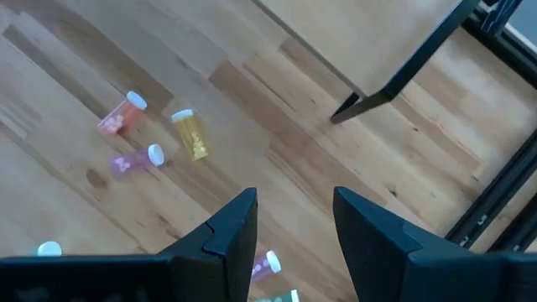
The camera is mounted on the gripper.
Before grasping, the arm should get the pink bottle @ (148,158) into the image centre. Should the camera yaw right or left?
Left
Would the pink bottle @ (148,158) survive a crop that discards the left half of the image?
No
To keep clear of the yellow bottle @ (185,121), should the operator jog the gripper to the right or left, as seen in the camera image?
Right
